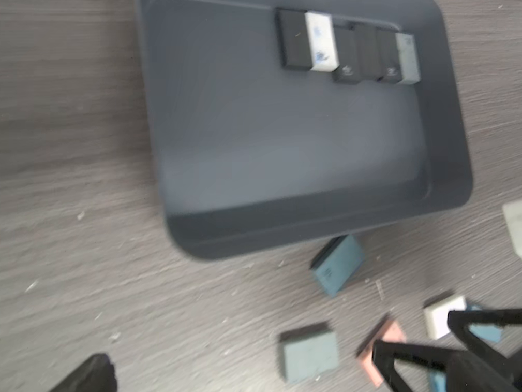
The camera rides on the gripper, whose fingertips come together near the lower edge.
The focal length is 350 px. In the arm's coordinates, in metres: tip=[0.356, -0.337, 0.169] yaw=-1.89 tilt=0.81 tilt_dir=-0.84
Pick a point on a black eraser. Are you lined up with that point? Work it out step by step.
Black eraser: pixel (346, 73)
Going straight down, the gripper lands at: (169, 308)
Offset right in the picture: about 0.137 m
Offset up in the picture: about 0.176 m
Picture right, in the arm's axes = (cos(yaw), sin(yaw)) = (cos(-1.89), sin(-1.89)) = (-0.314, -0.949)
Picture up, in the arm's axes = (-sin(yaw), cos(yaw)) = (0.949, -0.314)
Move = offset right * picture right + offset up * picture up = 0.137 * (-0.314, -0.949) + 0.176 * (0.949, -0.314) = (0.124, -0.185) m
Goal = tip + move = (0.356, -0.337) + (0.124, -0.185) = (0.480, -0.522) m
Distance to move = sqrt(0.124^2 + (-0.185)^2) = 0.223 m
Lined up (within 0.02 m)? 0.223 >= 0.02, so no
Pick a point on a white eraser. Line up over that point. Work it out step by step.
White eraser: pixel (318, 21)
Going straight down, the gripper lands at: (169, 308)
Offset right in the picture: about 0.109 m
Offset up in the picture: about 0.215 m
Picture right, in the arm's axes = (cos(yaw), sin(yaw)) = (cos(-1.89), sin(-1.89)) = (-0.314, -0.949)
Picture up, in the arm's axes = (-sin(yaw), cos(yaw)) = (0.949, -0.314)
Move = offset right * picture right + offset up * picture up = 0.109 * (-0.314, -0.949) + 0.215 * (0.949, -0.314) = (0.170, -0.171) m
Goal = tip + move = (0.356, -0.337) + (0.170, -0.171) = (0.526, -0.508) m
Distance to move = sqrt(0.170^2 + (-0.171)^2) = 0.241 m
Lined up to begin with (within 0.02 m)? 0.241 >= 0.02, so no
